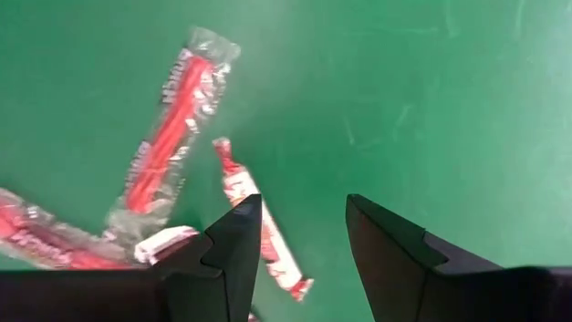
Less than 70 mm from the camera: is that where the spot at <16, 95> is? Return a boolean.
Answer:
False
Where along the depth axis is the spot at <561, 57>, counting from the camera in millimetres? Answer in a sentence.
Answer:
The spot at <561, 57> lies at roughly 161 mm from the camera.
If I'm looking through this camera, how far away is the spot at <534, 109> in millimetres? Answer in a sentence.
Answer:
In this image, the depth of the spot at <534, 109> is roughly 163 mm.
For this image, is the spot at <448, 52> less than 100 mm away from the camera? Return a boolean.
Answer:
False
